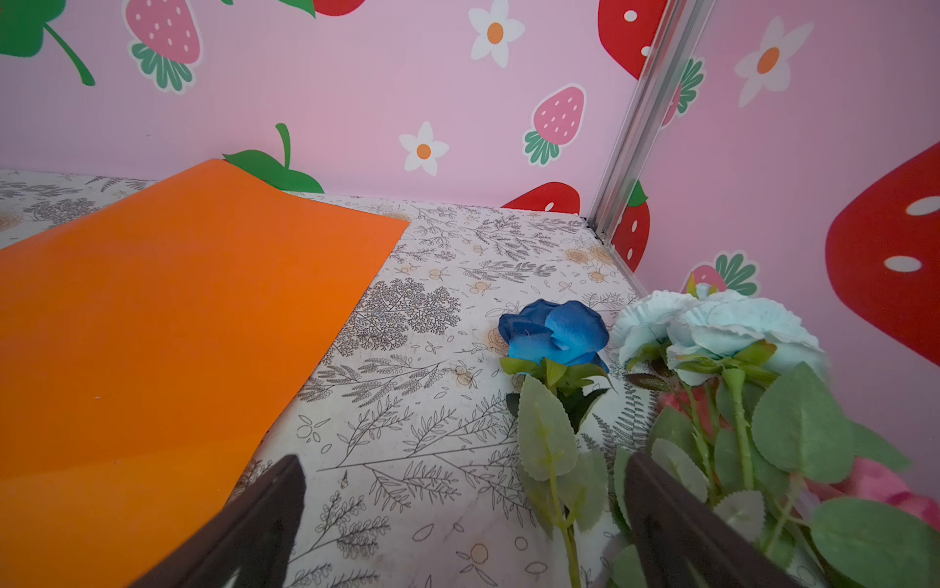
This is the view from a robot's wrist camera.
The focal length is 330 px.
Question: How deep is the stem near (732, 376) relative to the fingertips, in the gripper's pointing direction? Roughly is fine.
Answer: 9 centimetres.

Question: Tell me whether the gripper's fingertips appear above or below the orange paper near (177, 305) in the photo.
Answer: The gripper's fingertips appear below the orange paper near (177, 305) in the photo.

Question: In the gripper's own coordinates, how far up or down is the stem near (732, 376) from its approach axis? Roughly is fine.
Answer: Move the gripper 4 centimetres down.

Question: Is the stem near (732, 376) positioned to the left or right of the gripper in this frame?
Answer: Right, judging by the image.

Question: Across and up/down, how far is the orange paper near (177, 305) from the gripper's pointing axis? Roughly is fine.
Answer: It's 22 centimetres left and 4 centimetres down.

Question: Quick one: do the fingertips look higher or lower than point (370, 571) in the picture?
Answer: In the picture, the fingertips appear higher than point (370, 571).

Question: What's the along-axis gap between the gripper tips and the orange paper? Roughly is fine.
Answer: About 16 centimetres.

